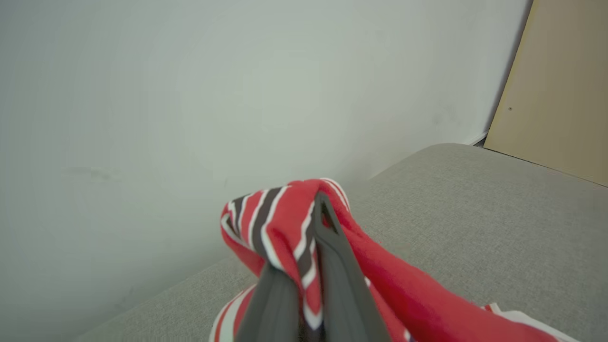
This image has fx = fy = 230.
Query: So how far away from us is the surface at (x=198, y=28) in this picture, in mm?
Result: Somewhere near 260 mm.
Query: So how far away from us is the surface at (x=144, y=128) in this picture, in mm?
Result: Somewhere near 267 mm.
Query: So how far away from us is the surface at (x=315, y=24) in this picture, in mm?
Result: Somewhere near 331 mm.
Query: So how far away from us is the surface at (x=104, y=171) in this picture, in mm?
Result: Somewhere near 260 mm.
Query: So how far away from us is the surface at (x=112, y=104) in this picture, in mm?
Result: Somewhere near 243 mm.
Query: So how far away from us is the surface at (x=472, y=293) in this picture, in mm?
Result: Somewhere near 197 mm.
